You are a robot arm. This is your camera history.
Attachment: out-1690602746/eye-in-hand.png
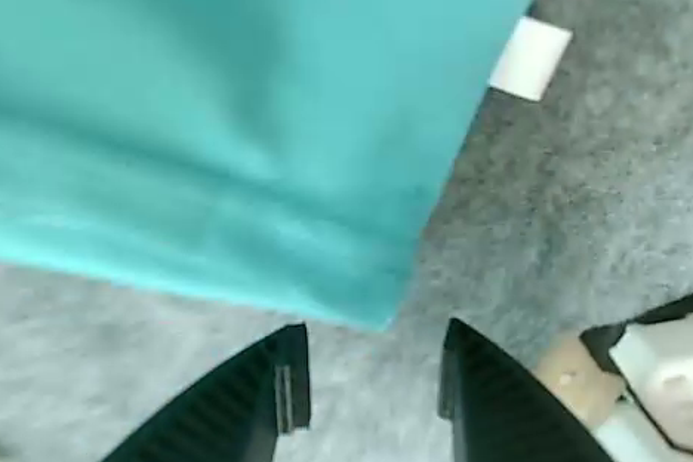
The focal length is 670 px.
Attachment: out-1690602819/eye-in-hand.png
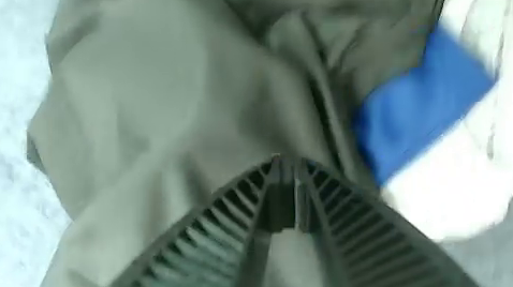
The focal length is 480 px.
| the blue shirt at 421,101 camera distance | 25.5 cm |
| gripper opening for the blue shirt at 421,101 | 4.0 cm |
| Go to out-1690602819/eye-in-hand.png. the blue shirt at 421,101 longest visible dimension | 7.8 cm |
